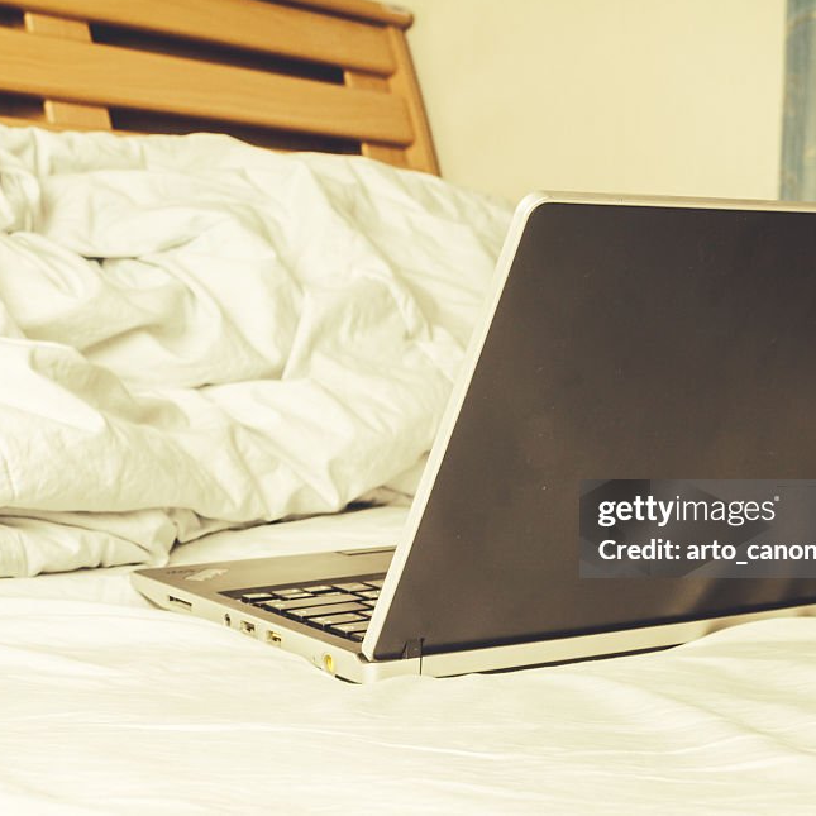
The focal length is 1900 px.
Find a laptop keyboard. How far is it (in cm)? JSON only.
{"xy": [321, 604], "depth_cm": 98.8}
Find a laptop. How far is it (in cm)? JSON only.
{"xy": [645, 406], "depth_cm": 87.3}
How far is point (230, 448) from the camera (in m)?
1.266
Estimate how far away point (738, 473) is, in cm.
92.3
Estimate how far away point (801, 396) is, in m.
0.922
